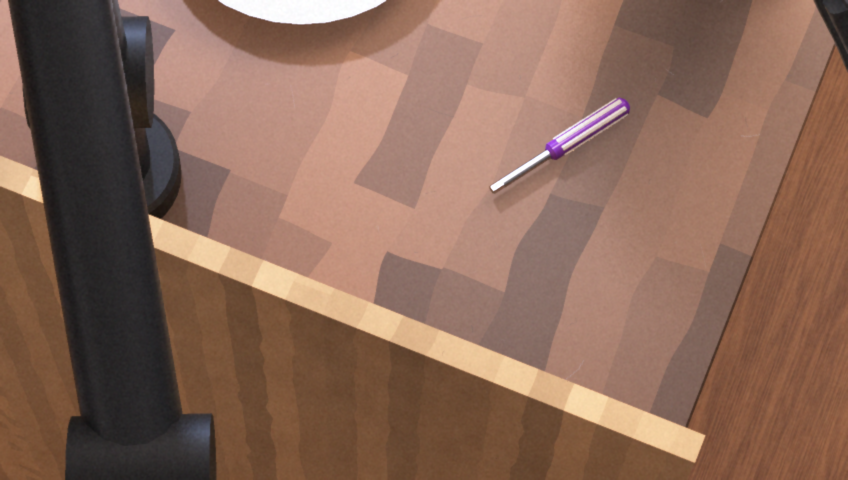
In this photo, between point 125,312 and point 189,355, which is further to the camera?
point 189,355

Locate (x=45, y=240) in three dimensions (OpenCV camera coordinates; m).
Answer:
(-0.266, 0.000, 1.734)

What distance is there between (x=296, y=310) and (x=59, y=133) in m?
0.253

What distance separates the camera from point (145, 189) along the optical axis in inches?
74.74

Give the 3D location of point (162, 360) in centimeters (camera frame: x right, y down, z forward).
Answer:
(-15.8, 7.3, 148.9)

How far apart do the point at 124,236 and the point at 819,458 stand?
1.405 metres

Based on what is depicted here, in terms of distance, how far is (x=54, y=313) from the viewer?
1.899 metres

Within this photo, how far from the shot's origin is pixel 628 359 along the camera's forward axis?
1.895 meters

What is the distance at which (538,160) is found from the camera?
1.939m

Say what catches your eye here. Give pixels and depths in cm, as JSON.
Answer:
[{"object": "screwdriver", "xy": [570, 139], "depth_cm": 194.2}]

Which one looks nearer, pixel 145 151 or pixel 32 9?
pixel 32 9

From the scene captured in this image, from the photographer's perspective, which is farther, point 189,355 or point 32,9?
point 189,355

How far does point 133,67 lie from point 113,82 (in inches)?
9.67

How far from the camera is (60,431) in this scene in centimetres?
225.5

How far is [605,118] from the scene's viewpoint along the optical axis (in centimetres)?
195.0

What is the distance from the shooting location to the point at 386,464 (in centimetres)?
191.0

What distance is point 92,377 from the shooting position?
1.478 m

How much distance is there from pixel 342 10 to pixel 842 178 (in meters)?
1.025
